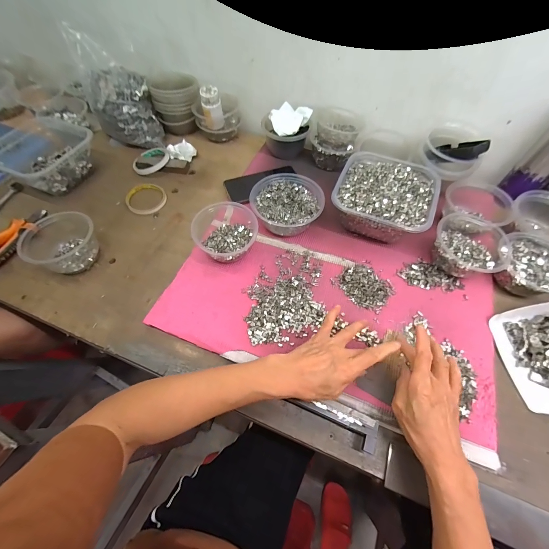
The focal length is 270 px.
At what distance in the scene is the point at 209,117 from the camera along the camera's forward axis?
636mm

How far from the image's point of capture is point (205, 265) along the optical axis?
489 millimetres

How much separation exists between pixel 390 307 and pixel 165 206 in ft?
1.594

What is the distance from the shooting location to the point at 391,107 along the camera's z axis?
1.878 ft

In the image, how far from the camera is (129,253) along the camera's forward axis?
520 mm

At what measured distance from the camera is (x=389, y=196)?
0.478 meters

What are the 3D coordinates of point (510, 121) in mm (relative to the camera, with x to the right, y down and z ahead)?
(449, -291, 518)

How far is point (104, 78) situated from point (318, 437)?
2.713 feet

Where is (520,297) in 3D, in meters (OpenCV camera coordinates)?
(0.426, 0.039, 0.473)

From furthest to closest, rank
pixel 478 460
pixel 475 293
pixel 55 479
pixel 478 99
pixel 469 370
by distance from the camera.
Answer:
pixel 478 99
pixel 475 293
pixel 469 370
pixel 478 460
pixel 55 479

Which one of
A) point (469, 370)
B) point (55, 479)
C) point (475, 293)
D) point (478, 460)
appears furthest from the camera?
point (475, 293)

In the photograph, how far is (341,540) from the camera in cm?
80.8

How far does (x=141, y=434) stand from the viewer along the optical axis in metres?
0.297

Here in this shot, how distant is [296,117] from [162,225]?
367mm

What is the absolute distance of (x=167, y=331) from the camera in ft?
1.409

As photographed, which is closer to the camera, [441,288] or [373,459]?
[373,459]

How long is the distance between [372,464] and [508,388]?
0.230m

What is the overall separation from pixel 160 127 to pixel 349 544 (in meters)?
1.283

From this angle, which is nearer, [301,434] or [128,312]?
[301,434]

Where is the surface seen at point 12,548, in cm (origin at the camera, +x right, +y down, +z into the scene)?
(-17.1, 17.8, 17.8)

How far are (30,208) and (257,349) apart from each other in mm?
618

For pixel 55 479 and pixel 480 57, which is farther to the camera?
pixel 480 57

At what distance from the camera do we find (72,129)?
2.086ft
